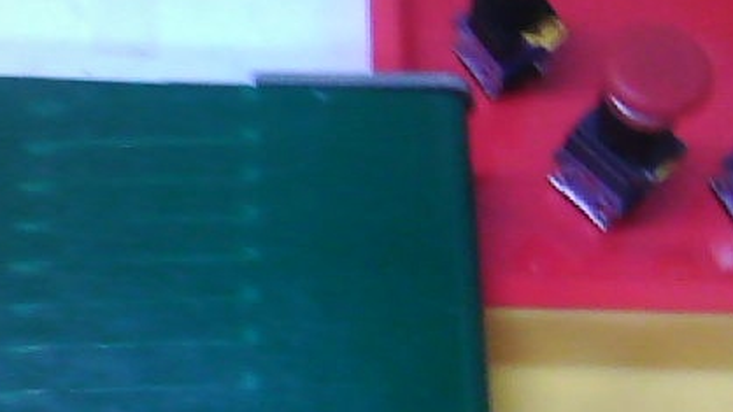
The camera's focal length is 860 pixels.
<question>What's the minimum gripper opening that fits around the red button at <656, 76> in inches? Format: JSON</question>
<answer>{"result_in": 1.4}</answer>
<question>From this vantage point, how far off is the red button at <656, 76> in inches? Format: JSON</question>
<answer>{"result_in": 12.1}</answer>
